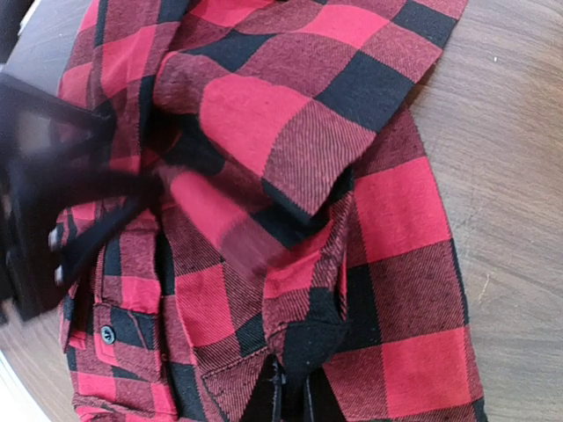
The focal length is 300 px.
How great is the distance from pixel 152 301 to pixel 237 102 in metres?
0.12

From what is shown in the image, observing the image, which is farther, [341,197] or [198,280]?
[198,280]

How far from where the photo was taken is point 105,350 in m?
0.15

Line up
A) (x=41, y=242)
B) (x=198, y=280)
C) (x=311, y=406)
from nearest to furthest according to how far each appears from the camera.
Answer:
(x=311, y=406)
(x=41, y=242)
(x=198, y=280)

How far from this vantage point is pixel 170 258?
153 mm

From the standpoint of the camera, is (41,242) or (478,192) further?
(478,192)

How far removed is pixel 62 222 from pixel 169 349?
0.14m

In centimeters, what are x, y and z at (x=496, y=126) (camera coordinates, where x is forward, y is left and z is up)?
(11.9, -10.5, 4.1)

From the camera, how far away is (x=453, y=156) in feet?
0.41

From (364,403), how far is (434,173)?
0.11m

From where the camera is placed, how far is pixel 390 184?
130 millimetres

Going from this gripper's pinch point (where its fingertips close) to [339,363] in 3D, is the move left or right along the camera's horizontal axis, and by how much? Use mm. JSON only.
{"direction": "right", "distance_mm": 23}

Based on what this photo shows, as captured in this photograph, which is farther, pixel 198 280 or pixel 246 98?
pixel 198 280

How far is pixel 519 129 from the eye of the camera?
0.12m

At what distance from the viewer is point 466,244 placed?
117 millimetres

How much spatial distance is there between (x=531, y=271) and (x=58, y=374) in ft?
1.15

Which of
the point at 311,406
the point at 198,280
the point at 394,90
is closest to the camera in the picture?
the point at 311,406

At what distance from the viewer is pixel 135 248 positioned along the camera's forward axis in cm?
15.8

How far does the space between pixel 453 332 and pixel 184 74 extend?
165 millimetres

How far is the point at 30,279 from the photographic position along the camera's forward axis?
0.08 meters

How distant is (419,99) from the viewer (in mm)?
133

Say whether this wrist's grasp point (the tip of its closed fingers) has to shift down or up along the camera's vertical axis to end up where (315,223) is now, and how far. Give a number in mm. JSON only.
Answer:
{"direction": "up", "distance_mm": 49}

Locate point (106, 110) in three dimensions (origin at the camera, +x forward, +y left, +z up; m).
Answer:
(0.140, 0.101, 0.055)

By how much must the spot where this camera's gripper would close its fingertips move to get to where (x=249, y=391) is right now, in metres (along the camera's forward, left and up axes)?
(0.005, 0.015, -0.014)

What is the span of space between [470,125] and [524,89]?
46 mm

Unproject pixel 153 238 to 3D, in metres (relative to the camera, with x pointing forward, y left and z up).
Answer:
(0.155, 0.074, -0.016)

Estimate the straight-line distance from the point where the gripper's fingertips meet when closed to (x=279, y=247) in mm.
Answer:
43
